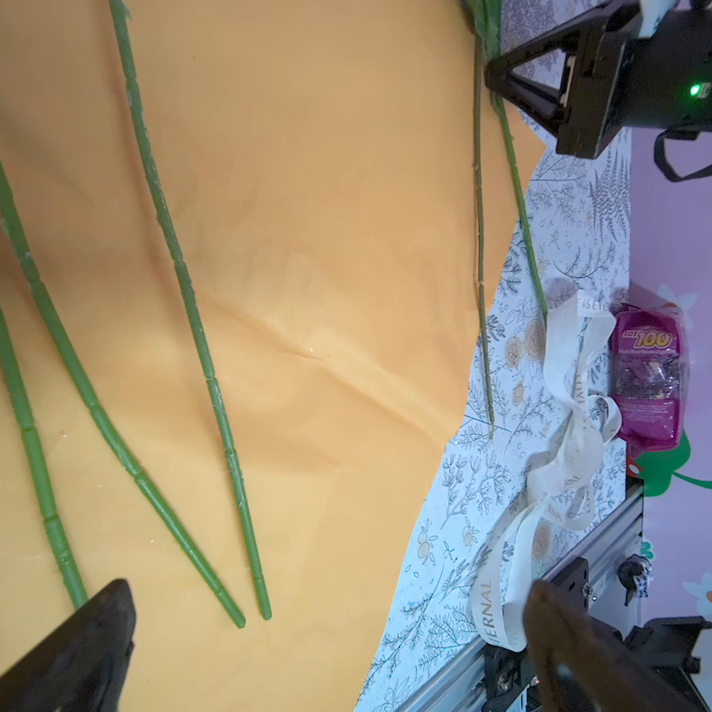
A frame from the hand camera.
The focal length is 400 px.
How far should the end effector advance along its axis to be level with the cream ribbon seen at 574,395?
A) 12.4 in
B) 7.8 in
A
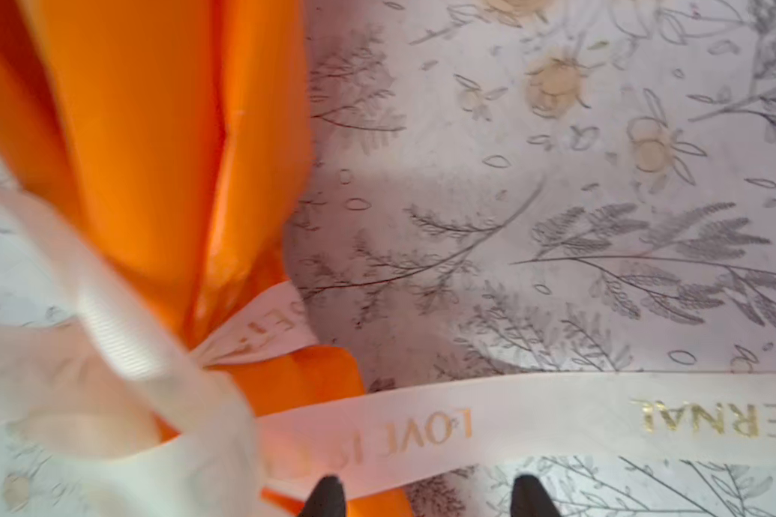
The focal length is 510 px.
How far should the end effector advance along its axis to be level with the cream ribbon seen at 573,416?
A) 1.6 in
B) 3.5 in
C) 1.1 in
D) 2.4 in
D
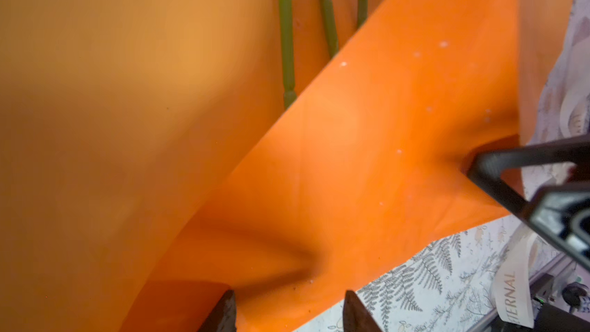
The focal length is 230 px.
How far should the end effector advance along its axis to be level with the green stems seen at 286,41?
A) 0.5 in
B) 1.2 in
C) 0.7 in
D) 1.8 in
D
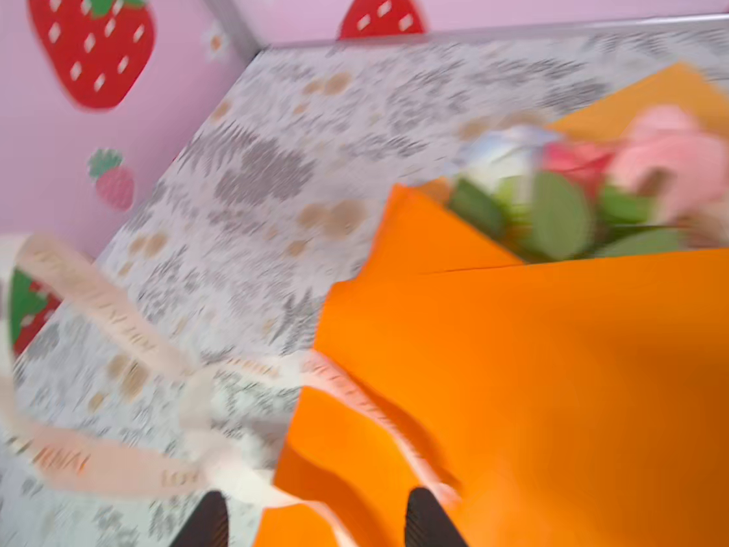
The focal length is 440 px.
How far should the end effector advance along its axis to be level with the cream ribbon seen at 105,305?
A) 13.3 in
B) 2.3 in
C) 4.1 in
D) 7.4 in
C
